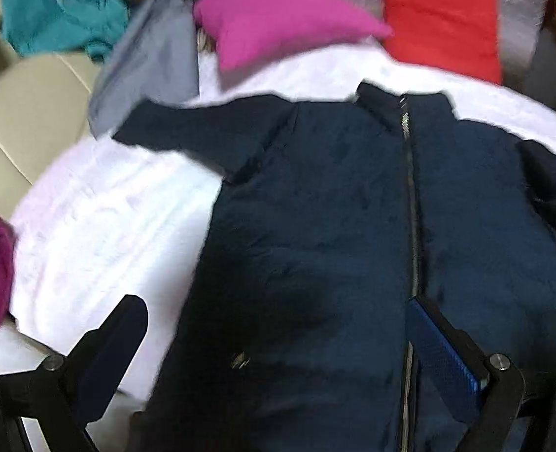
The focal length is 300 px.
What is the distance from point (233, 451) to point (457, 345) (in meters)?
0.201

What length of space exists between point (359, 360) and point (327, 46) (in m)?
0.637

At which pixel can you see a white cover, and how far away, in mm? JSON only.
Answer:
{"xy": [111, 217], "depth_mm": 393}

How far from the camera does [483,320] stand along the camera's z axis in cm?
24.1

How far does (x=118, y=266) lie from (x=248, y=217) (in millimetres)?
179

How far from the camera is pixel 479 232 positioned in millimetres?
302

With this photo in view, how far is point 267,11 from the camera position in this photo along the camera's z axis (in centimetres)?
50.1

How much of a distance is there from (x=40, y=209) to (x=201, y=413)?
45.0 centimetres

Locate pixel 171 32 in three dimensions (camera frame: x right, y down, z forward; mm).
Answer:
(-261, -471, 597)

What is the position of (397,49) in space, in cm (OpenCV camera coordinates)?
(34.2, -49.7, 70.5)

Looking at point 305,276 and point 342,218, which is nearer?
point 305,276

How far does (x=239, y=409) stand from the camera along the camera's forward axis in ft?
0.717

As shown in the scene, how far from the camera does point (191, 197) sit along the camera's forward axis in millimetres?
399

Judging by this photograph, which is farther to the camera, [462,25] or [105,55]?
[462,25]

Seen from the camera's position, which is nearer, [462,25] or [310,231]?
[310,231]

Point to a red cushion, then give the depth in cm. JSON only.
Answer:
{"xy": [442, 19], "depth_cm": 65.7}

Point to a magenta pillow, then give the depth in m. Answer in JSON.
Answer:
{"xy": [279, 16], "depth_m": 0.500}

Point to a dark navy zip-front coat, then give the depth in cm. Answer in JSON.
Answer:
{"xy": [323, 227], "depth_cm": 33.2}

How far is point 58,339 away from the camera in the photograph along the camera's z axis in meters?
0.304

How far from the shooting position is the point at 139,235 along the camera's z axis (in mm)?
368

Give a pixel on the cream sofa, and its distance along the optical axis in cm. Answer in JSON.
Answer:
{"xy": [23, 114], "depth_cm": 42.3}

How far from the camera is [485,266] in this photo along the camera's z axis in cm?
27.5
